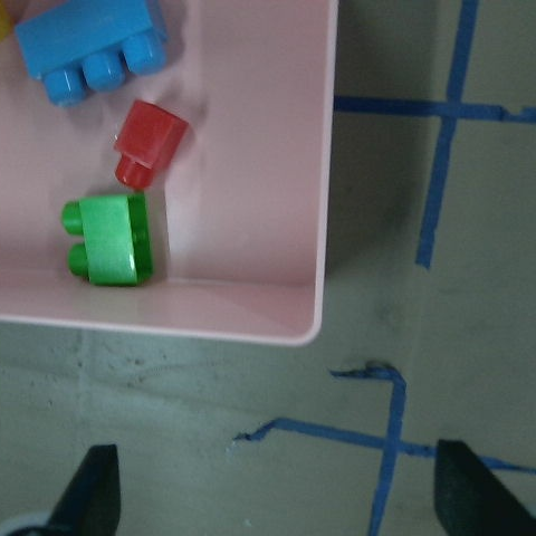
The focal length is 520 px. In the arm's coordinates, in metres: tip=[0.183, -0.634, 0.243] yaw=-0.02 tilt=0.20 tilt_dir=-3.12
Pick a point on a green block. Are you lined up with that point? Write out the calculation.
Green block: at (113, 256)
Where the gripper would land: (315, 310)
Offset right in the image ≈ -0.139 m
Offset up in the image ≈ 0.043 m
Image right, in the arm's axes = (cos(yaw), sin(yaw)) = (cos(-0.02), sin(-0.02)) = (1.000, -0.020)
Image up, in the arm's axes = (-sin(yaw), cos(yaw)) = (0.020, 1.000)
Move = offset right × image right + offset up × image up = -0.139 × (1.000, -0.020) + 0.043 × (0.020, 1.000) = (-0.138, 0.046) m
New position = tip + move = (0.183, -0.634) + (-0.138, 0.046) = (0.045, -0.588) m
Length of the move = √((-0.138)² + 0.046²) = 0.145 m
Lined up (within 0.02 m)? 0.145 ≥ 0.02, so no
